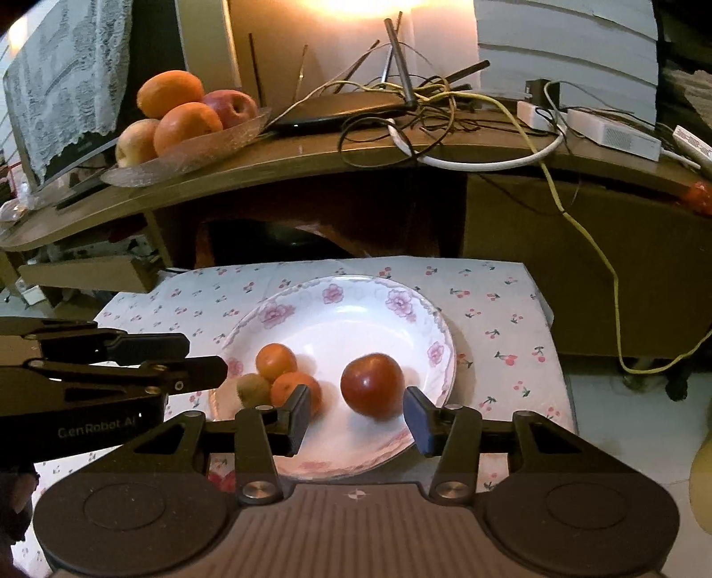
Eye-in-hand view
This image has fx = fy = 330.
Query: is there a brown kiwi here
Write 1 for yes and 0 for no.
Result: 1
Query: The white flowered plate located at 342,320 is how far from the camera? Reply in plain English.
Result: 28.5 cm.
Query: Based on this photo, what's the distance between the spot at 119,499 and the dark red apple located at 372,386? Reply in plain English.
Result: Around 16.2 cm, point to point.
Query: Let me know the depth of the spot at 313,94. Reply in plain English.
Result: 45.4 cm, roughly.
